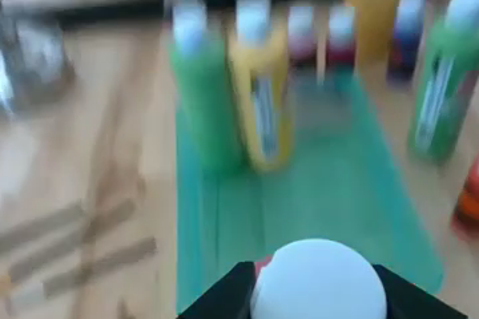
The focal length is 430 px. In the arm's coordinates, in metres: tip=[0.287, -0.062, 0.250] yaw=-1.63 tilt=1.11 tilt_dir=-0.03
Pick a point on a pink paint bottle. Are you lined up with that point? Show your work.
Pink paint bottle: at (317, 317)
Going straight down, the gripper lands at: (309, 282)
Offset right in the image ~ 0.001 m
Offset up in the image ~ -0.019 m
Image right, in the arm's axes = (cos(yaw), sin(yaw)) = (cos(-1.63), sin(-1.63)) = (-0.059, -0.998)
Image up, in the arm's axes = (-sin(yaw), cos(yaw)) = (0.998, -0.059)
Move = offset right * image right + offset up * image up = 0.001 * (-0.059, -0.998) + (-0.019) * (0.998, -0.059) = (-0.019, 0.000) m
Goal = tip + move = (0.287, -0.062) + (-0.019, 0.000) = (0.268, -0.062) m
Distance to move = sqrt((-0.019)**2 + 0.000**2) = 0.019 m
Lined up (within 0.02 m)? 0.019 < 0.02, so yes
